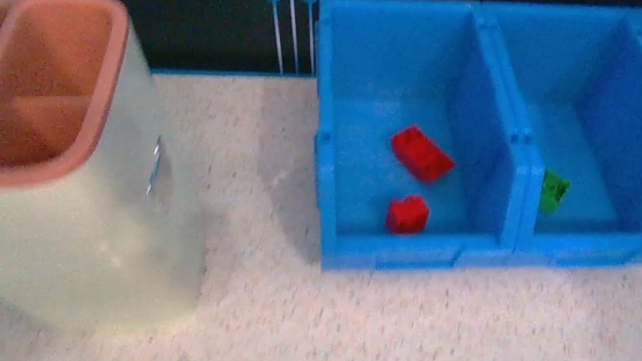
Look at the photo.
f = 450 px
A tally swapped the sizes of the two items. Which item, the small red lego near (414, 150) or the blue bin near (401, 64), did it record as the large one? Answer: the small red lego
If an opening were sized for the small red lego near (414, 150) but the blue bin near (401, 64) needed to pass through, would it be too wide or too narrow? Answer: too narrow
